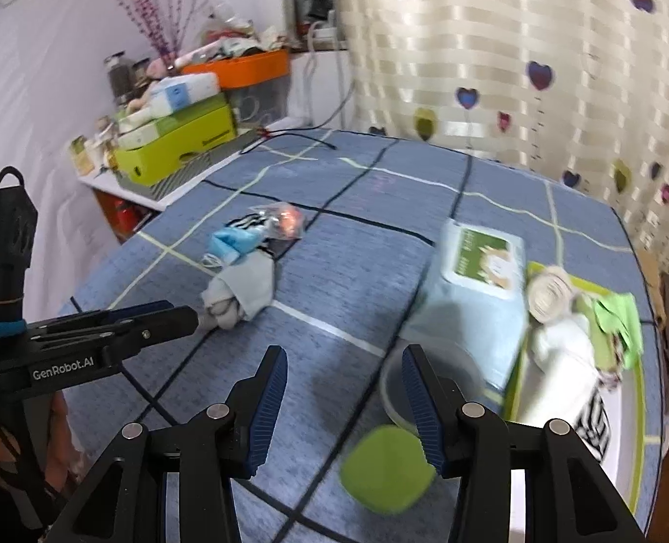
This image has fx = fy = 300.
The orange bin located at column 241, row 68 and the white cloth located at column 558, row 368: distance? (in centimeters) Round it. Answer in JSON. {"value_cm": 78}
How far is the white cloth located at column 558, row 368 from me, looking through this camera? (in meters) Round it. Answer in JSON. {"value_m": 0.17}
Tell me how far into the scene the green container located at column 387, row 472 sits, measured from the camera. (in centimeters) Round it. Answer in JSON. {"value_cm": 14}
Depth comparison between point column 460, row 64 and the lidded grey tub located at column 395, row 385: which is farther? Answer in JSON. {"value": "point column 460, row 64"}
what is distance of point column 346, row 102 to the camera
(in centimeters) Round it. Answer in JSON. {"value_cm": 71}
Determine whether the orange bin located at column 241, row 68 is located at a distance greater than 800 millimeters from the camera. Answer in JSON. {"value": false}
